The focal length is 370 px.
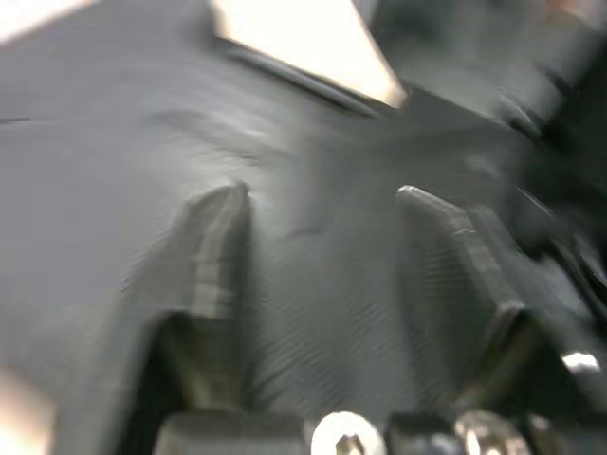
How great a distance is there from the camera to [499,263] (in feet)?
0.211

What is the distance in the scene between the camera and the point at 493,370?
0.063 metres

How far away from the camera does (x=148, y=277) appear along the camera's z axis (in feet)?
0.204

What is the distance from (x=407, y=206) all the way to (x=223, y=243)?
0.158 feet

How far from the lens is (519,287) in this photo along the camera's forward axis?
6.0 cm

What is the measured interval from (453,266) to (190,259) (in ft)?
0.156

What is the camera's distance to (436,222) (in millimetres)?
78

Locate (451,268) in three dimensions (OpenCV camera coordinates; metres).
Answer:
(0.028, 0.008, 0.070)

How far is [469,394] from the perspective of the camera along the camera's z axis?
0.064 metres

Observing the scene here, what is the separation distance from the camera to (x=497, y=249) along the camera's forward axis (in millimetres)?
67

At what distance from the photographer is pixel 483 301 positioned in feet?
0.201

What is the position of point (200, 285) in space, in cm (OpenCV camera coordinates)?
(-1.6, 0.9, 5.9)

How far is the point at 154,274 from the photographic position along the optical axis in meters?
0.062

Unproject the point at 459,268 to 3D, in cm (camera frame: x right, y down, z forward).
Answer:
(2.8, 0.8, 6.8)
